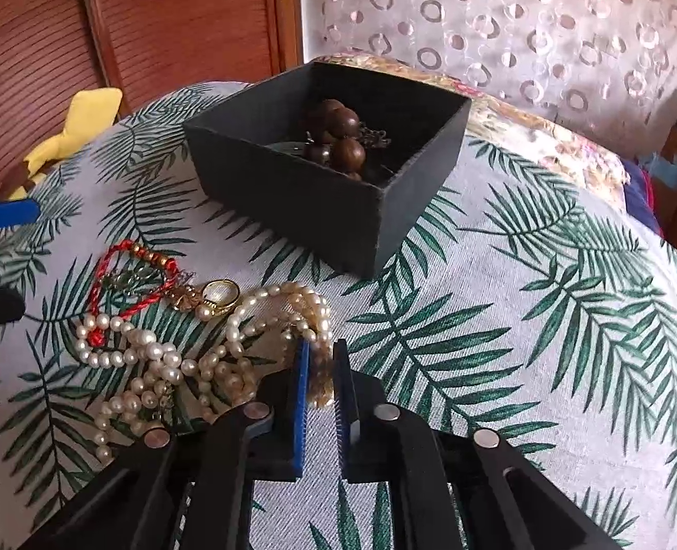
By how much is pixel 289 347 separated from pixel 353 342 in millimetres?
27

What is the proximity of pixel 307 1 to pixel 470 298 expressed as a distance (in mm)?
2377

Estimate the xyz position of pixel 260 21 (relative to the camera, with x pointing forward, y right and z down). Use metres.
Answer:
(0.913, -0.284, -0.977)

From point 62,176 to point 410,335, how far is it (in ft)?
1.216

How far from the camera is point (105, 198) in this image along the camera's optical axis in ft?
0.673

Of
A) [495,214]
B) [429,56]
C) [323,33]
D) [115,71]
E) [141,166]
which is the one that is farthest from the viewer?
[323,33]

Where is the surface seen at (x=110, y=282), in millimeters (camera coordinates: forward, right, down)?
(152, -132, 5)

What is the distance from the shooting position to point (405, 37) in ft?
5.074

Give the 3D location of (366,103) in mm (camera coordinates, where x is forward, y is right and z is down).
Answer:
(214, 22, -128)

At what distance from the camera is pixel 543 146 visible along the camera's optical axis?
32.95 inches

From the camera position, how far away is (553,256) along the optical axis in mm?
166

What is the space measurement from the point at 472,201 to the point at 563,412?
139mm

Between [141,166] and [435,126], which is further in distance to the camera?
[141,166]

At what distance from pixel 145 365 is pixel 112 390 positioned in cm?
2.4

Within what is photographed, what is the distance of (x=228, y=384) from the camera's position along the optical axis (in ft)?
0.395

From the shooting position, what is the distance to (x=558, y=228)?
0.594 ft

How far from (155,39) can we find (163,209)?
0.873 meters

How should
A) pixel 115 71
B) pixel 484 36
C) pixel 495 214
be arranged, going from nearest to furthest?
pixel 495 214
pixel 115 71
pixel 484 36

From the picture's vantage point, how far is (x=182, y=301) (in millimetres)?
143

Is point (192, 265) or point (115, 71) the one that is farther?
point (115, 71)

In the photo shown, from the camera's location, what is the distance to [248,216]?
180mm

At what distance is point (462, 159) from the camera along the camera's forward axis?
0.740 ft

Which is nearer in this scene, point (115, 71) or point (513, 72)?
point (115, 71)
